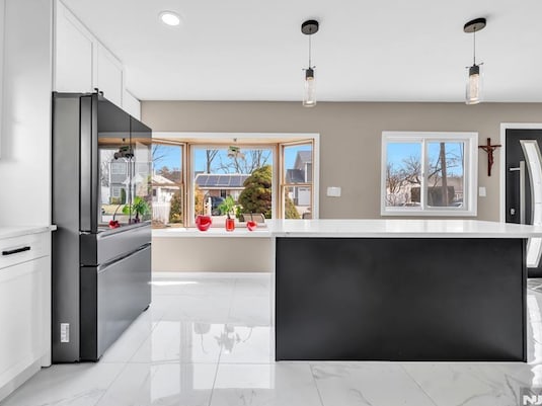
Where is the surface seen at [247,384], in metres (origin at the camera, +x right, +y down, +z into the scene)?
(-0.14, 1.09, 2.03)

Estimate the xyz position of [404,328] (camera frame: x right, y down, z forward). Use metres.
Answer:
(0.89, 0.84, 2.29)

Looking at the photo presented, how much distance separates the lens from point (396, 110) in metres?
4.50

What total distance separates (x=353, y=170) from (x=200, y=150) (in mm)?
2129

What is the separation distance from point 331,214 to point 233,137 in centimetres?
166

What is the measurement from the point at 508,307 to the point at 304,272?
4.49 feet

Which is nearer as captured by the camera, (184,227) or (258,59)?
(258,59)

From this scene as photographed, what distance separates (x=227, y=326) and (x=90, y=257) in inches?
51.5

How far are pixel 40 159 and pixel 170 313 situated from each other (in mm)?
1793

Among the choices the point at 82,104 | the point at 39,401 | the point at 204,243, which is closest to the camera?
the point at 39,401

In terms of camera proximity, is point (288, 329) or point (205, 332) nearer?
point (288, 329)

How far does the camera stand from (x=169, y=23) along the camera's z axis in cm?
250

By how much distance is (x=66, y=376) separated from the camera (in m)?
2.06

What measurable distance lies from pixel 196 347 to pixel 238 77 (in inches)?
105

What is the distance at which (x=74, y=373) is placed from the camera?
209cm

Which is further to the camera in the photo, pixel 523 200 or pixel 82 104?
pixel 523 200

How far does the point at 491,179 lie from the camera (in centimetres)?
455

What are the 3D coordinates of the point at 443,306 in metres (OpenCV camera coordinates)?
(1.15, 0.69, 2.29)

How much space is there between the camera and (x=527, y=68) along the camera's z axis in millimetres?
3412

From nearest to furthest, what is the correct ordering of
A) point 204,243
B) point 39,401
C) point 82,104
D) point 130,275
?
point 39,401 < point 82,104 < point 130,275 < point 204,243

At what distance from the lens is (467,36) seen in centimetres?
275

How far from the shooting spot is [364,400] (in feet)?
6.18

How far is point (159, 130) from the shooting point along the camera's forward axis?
14.4ft
